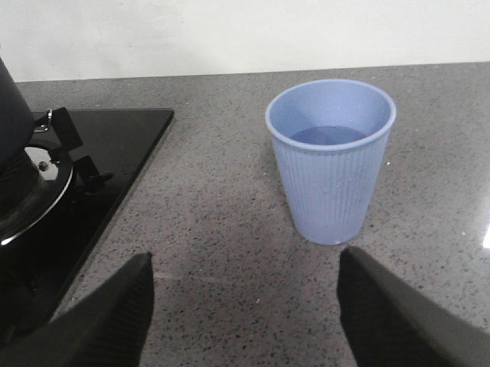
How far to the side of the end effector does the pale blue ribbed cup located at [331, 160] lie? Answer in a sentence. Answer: The off-center distance of the pale blue ribbed cup located at [331, 160] from the gripper centerline is 5.0 cm right.
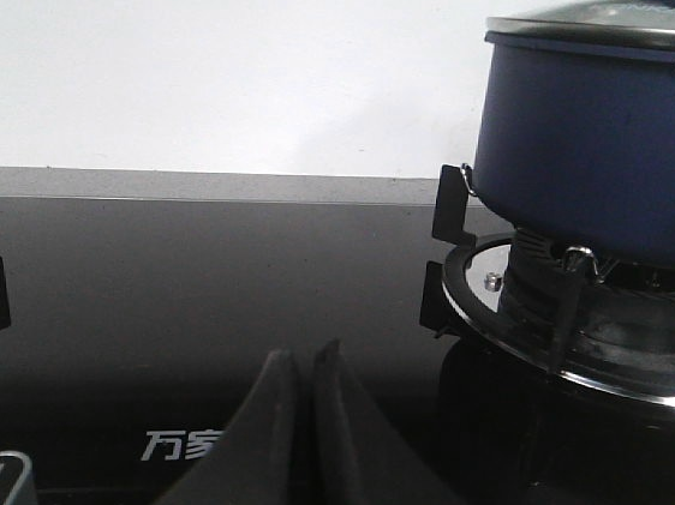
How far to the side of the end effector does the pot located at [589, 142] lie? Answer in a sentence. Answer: The off-center distance of the pot located at [589, 142] from the gripper centerline is 11.5 cm right.
